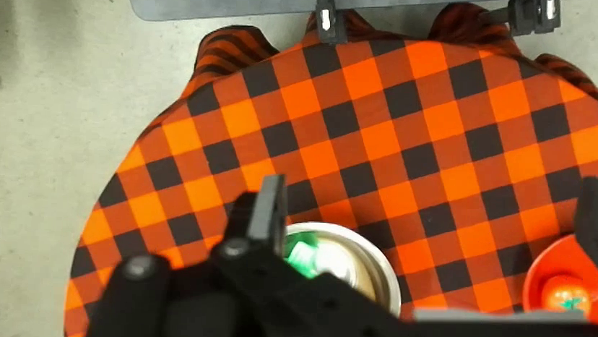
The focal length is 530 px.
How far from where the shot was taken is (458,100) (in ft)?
2.073

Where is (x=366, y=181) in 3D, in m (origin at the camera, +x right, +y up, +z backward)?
(0.087, -0.017, -0.678)

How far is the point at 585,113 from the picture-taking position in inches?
24.17

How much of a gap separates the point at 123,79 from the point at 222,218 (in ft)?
3.060

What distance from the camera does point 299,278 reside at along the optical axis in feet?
0.352

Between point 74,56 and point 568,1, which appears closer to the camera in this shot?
point 568,1

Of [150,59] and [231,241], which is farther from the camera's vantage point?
[150,59]

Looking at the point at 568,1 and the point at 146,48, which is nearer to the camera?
the point at 568,1

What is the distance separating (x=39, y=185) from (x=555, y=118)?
58.97 inches

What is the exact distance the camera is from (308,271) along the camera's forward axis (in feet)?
2.209

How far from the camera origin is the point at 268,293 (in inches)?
4.02

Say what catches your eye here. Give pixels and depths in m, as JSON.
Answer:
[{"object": "silver bowl", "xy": [386, 270], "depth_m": 0.620}]

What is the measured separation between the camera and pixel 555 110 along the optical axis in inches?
24.34

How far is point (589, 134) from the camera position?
24.41 inches

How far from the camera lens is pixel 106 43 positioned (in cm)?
148.4

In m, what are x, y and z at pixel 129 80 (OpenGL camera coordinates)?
(-0.475, 0.249, -1.508)

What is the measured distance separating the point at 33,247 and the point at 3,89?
0.494 metres

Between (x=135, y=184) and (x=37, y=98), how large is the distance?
1011mm
